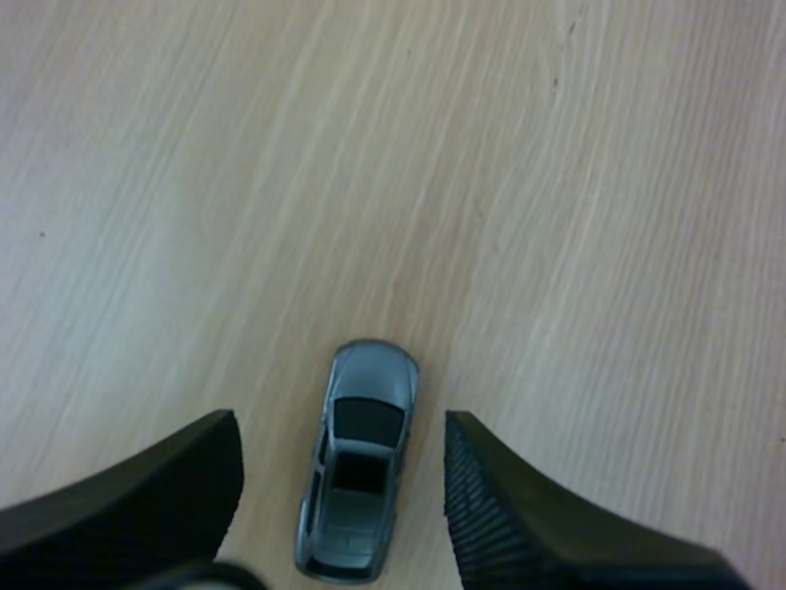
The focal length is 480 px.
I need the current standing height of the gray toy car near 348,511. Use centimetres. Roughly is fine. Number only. 2
